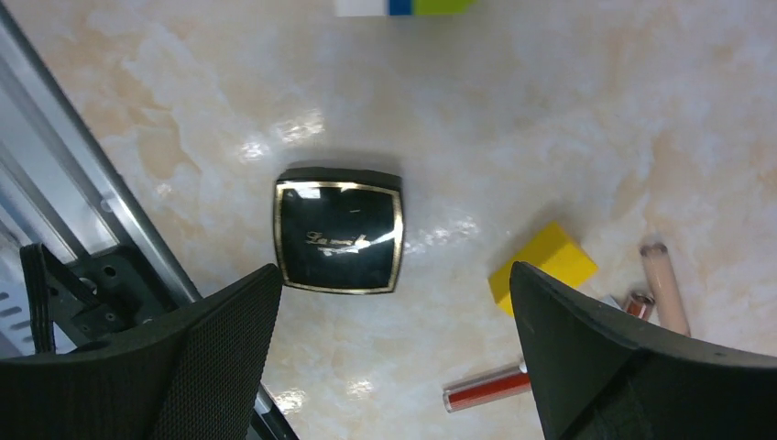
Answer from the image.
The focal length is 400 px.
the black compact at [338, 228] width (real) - 65 millimeters
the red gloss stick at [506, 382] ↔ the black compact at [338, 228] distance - 154 millimeters
